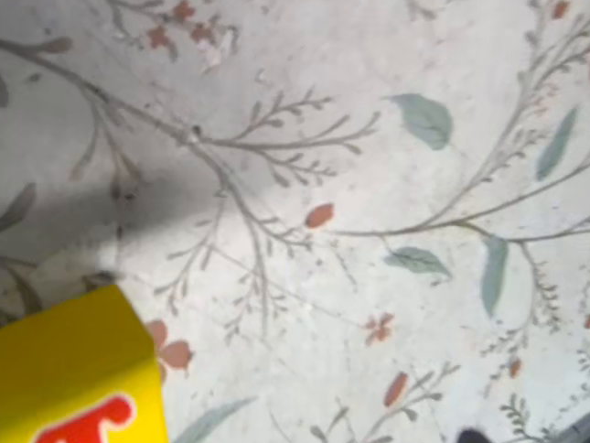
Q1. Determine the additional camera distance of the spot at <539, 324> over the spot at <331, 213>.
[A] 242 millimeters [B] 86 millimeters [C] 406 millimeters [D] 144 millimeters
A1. B

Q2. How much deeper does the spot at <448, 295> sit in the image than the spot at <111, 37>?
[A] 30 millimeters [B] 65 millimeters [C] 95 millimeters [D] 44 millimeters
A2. C

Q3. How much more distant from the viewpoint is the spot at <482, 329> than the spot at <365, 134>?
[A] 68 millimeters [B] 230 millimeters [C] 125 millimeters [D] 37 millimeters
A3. A

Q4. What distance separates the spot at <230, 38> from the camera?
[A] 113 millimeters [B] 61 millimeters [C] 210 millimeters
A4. A

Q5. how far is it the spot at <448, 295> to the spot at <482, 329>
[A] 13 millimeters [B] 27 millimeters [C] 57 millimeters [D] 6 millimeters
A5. B

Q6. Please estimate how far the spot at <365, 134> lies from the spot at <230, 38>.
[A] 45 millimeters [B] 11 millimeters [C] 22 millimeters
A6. A

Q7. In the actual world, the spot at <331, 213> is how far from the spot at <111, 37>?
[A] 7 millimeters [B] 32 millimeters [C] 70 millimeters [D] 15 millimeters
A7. C

